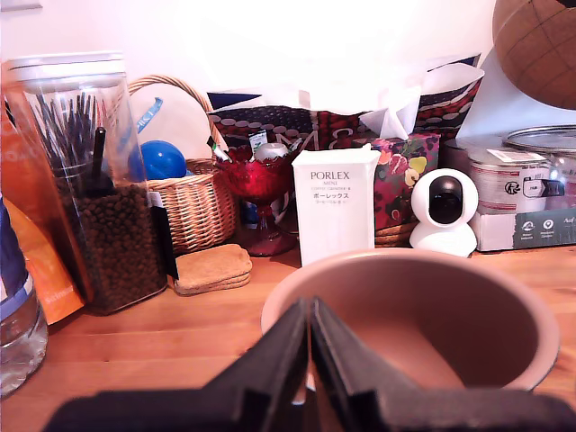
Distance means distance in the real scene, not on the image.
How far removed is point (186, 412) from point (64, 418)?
17 mm

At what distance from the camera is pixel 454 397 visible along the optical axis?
2.19 inches

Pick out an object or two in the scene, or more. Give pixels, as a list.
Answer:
- white PORLEX box (335, 202)
- wicker basket (193, 207)
- bowl-shaped pot (414, 315)

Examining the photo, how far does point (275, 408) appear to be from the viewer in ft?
0.256

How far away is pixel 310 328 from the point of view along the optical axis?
11.4cm

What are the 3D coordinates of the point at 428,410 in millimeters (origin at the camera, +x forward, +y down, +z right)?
(53, 26, 18)

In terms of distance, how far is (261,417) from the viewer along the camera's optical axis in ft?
0.222

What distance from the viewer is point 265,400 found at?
0.232 feet

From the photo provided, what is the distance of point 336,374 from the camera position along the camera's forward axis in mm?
85

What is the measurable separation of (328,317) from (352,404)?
43 mm

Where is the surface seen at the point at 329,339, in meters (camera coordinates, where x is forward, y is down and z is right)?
(0.100, 0.031, 0.009)

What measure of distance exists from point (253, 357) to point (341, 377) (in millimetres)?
21

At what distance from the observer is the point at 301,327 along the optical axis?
110 mm

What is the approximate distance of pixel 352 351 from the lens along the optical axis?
0.094 metres
